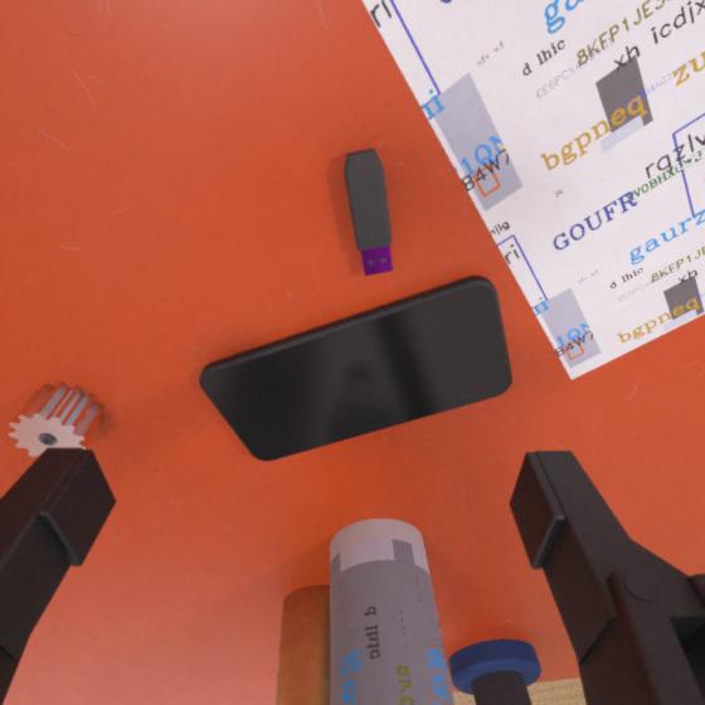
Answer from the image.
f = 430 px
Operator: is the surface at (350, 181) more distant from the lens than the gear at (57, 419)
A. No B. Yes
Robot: A.
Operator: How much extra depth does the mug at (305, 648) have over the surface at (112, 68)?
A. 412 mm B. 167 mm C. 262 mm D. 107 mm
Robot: B.
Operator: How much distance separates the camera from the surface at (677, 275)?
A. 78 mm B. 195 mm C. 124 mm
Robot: B.
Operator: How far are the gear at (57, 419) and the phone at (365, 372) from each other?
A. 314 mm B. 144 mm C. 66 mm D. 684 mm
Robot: B.
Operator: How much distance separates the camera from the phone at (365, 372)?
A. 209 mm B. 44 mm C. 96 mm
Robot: A.
